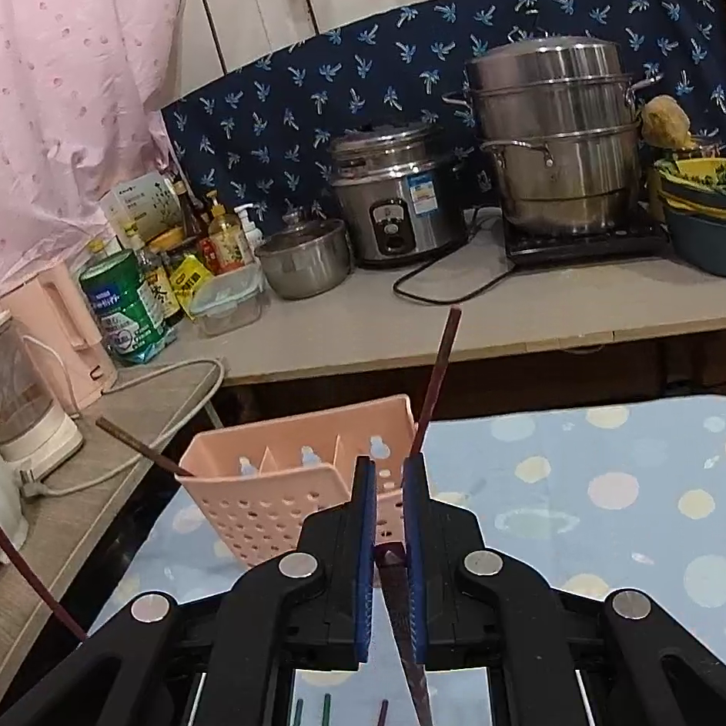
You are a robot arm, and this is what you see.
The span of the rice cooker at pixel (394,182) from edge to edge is 22.5cm.
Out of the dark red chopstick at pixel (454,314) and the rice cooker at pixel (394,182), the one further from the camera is the rice cooker.
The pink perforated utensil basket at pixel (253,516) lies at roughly 34.7cm from the camera.
